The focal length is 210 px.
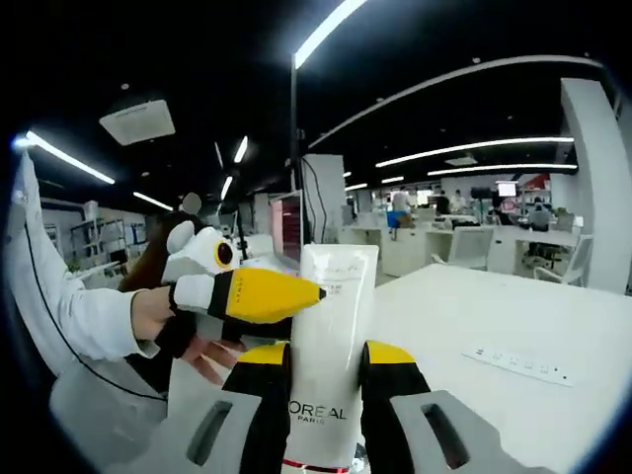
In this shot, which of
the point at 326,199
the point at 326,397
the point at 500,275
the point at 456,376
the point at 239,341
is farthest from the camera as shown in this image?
the point at 326,199

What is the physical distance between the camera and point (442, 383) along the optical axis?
10.73 inches

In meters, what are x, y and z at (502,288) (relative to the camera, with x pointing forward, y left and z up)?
(0.567, -0.645, -0.159)

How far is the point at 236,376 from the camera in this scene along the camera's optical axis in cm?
6.8

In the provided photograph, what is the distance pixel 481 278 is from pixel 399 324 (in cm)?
49.1

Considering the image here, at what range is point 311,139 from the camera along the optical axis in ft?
13.525

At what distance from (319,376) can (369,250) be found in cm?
7.4

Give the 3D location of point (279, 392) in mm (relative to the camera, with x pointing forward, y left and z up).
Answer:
(63, 18, -55)

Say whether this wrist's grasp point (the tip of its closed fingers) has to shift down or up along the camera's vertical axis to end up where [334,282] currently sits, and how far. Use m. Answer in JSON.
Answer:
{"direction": "up", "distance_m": 0.036}

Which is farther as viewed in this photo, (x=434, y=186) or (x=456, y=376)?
(x=434, y=186)

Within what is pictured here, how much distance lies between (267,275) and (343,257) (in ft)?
0.142

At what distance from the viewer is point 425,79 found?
182.0cm

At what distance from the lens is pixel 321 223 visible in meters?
4.638

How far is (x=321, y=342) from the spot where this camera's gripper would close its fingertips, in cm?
3.3

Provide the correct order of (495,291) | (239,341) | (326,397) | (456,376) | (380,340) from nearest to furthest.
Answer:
(326,397)
(239,341)
(456,376)
(380,340)
(495,291)

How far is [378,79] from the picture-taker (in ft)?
6.618

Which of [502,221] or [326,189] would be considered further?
[326,189]

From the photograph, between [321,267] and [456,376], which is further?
[456,376]

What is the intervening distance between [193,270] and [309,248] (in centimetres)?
11.4

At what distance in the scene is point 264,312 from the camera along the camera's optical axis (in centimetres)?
8.1

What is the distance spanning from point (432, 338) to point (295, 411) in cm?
44.6

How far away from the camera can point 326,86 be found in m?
2.233

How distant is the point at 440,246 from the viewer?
2405mm

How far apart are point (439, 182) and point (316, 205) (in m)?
3.508

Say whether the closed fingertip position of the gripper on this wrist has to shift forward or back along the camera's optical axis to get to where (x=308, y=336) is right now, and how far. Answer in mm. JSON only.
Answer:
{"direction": "back", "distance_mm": 28}

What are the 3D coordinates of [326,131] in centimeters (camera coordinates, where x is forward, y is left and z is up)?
(374.0, 5.2, 229.3)

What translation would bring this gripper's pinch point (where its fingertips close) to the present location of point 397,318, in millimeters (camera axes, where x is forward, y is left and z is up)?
(415, -182, -149)
